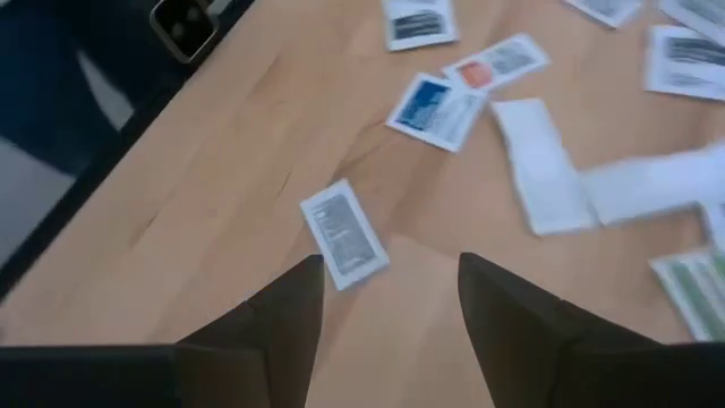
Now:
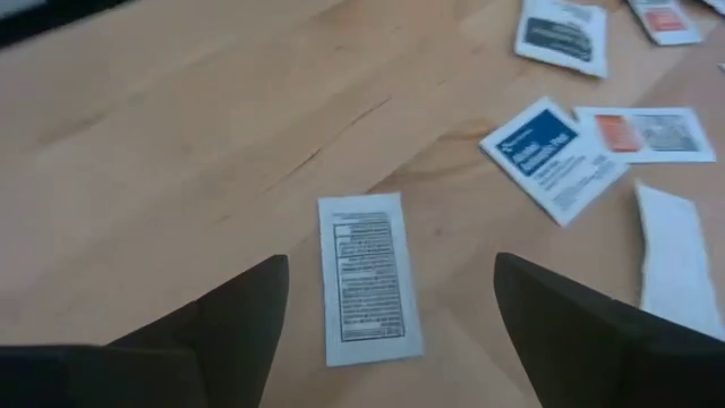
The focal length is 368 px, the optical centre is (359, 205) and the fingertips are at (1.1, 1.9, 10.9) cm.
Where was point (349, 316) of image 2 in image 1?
[341, 260]
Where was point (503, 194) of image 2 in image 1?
[410, 149]
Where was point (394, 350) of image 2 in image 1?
[372, 267]
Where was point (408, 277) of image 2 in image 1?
[367, 224]
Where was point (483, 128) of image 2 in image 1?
[384, 113]
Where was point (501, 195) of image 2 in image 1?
[408, 150]
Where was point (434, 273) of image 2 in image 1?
[382, 215]
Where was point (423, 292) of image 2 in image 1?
[379, 229]
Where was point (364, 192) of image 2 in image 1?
[324, 187]
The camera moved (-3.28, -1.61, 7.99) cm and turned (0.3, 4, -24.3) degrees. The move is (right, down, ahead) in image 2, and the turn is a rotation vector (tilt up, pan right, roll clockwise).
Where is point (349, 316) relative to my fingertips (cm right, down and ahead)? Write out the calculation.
Match in image 1: (341, 260)
Lens distortion: small
With the camera's turn undone = (341, 260) rotated by (-0.3, -4, 24.3) degrees = (294, 245)
Disparity in y = 245 − 316 = -71 px
Pixels from centre = 245 − 205 = 40 px
Depth = (focal length × move down − pixels from centre × move ahead) ÷ disparity = (368 × (-1.61) − 40 × 7.99) ÷ (-71) = (-592.48 − 319.6) ÷ (-71) = -912.08 ÷ (-71) = 12.8 cm
Right of the camera = (x − centre x) × depth ÷ focal length = (349 − 359) × 12.8 ÷ 368 = -0.3 cm
Down from the camera = (y − centre y) × depth ÷ focal length = (316 − 205) × 12.8 ÷ 368 = 3.9 cm
Offset = (right, down, depth) − fingertips = (-0.3, 3.9, 12.8) − (1.1, 1.9, 10.9) = (-1.4, 2.0, 1.9) cm
Would closing now pinch that exact spot? no
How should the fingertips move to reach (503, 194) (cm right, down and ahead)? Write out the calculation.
Match in image 1: (410, 149)
Lens distortion: small
With the camera's turn undone = (410, 149) rotated by (-0.3, -4, 24.3) degrees = (403, 172)
Disparity in x = 403 − 503 = -100 px
Pixels from centre = 403 − 359 = 44 px
Depth = (focal length × move right − pixels from centre × move ahead) ÷ disparity = (368 × (-3.28) − 44 × 7.99) ÷ (-100) = (-1207.04 − 351.56) ÷ (-100) = -1558.6 ÷ (-100) = 15.6 cm
Right of the camera = (x − centre x) × depth ÷ focal length = (503 − 359) × 15.6 ÷ 368 = 6.1 cm
Down from the camera = (y − centre y) × depth ÷ focal length = (194 − 205) × 15.6 ÷ 368 = -0.5 cm
Offset = (right, down, depth) − fingertips = (6.1, -0.5, 15.6) − (1.1, 1.9, 10.9) = (5.0, -2.4, 4.7) cm
Would closing now pinch that exact spot? no
